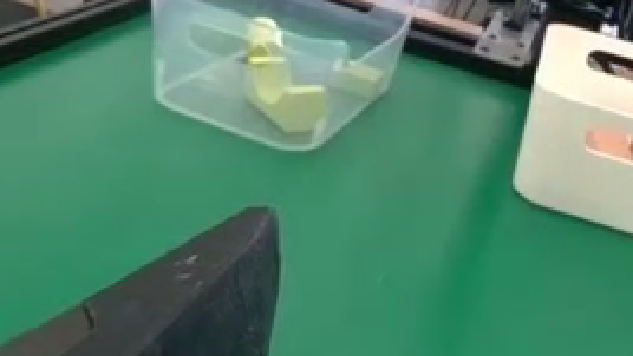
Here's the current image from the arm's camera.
Between the point at (232, 161) and the point at (523, 328), the more distant from the lens is the point at (232, 161).
Between the point at (10, 182) and the point at (105, 88), the greater distance from the camera belongs to the point at (105, 88).
Between the point at (225, 274) and the point at (442, 182), the nearer to the camera turns out to be the point at (225, 274).
The vector from the point at (232, 161) to the point at (442, 182) has a length of 6 in.
